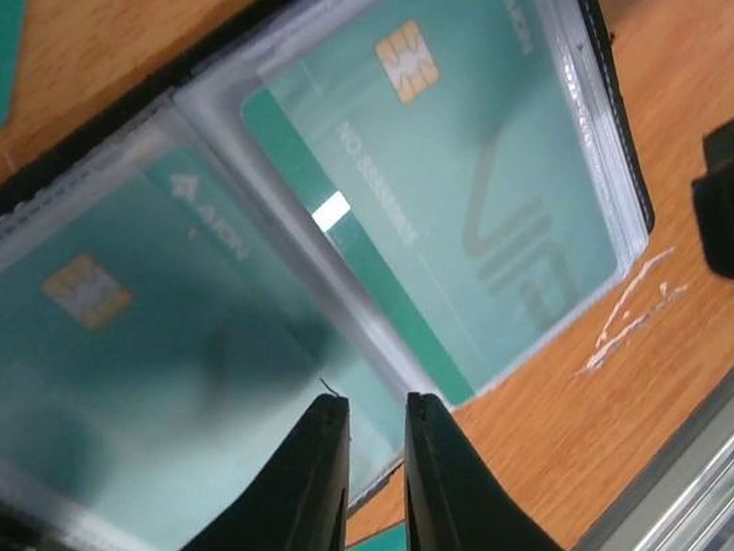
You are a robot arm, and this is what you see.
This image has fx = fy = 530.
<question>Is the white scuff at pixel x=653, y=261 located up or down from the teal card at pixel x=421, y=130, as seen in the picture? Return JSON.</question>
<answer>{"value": "down"}</answer>
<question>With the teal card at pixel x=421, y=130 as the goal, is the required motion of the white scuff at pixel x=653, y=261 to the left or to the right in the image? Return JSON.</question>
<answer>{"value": "left"}</answer>
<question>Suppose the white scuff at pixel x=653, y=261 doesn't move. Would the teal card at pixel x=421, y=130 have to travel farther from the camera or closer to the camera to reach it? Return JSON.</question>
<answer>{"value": "farther"}</answer>
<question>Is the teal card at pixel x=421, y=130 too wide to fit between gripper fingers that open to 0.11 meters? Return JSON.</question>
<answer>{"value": false}</answer>
